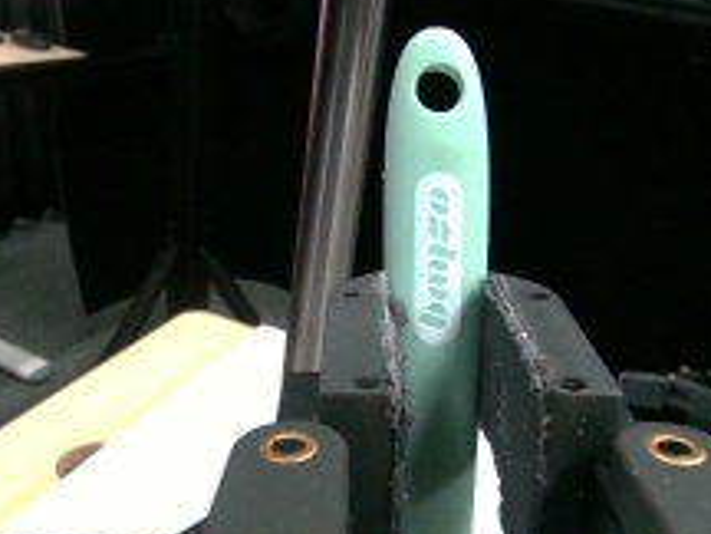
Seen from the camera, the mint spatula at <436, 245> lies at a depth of 0.10 metres.
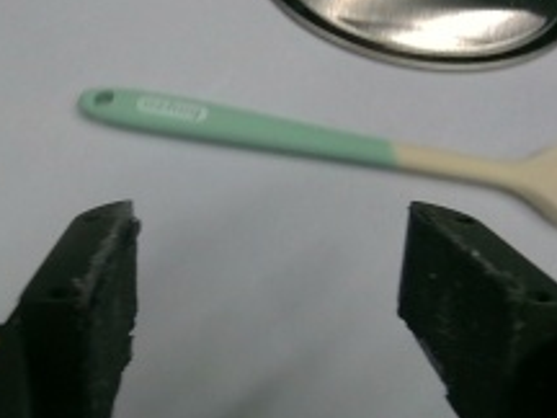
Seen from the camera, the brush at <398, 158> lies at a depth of 0.19 metres.
